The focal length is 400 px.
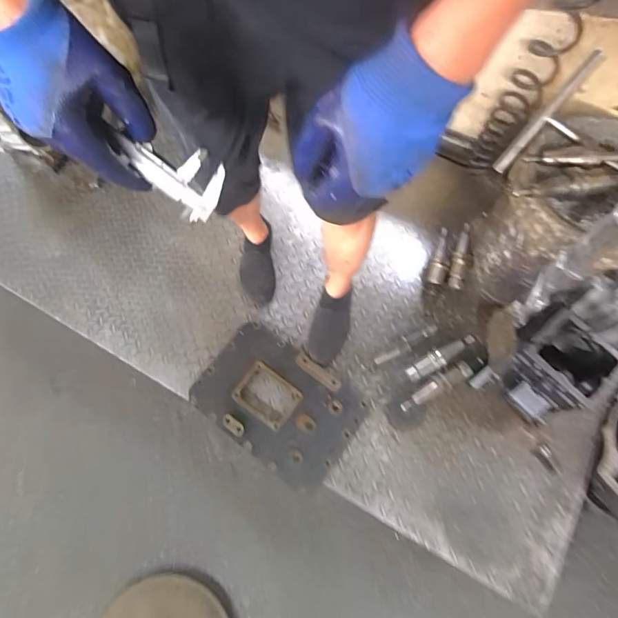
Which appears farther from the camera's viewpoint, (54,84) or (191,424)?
(191,424)

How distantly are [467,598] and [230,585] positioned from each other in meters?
0.66

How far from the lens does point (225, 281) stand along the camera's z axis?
1.10 metres

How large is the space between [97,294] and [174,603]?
861mm

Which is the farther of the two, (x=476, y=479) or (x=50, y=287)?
(x=50, y=287)

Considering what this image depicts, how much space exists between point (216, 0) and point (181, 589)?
1313 mm

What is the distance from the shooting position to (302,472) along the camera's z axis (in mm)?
913

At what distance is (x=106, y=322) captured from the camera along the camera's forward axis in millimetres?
1047

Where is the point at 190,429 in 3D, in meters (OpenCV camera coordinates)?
(-0.376, 0.383, 1.278)

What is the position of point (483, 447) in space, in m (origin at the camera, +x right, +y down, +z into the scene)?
(0.409, 0.325, 0.944)

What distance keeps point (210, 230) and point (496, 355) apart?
0.80 meters

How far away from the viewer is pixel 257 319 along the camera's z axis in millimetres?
1060

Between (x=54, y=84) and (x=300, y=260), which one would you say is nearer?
(x=54, y=84)

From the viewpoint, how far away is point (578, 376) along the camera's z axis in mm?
910

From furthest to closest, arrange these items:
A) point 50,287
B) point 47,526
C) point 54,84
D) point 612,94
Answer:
point 47,526 > point 50,287 > point 612,94 > point 54,84

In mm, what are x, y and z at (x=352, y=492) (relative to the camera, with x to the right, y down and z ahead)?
(101, 422, 923)

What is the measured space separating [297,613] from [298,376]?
66.5 cm

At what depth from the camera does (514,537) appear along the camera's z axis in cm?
88.0

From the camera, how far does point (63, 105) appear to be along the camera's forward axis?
0.989 ft

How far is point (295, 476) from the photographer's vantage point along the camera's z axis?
90.7 centimetres

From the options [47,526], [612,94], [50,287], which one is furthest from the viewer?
[47,526]

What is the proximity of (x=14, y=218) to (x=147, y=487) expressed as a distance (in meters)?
0.87

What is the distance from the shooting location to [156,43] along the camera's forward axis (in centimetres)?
46.3
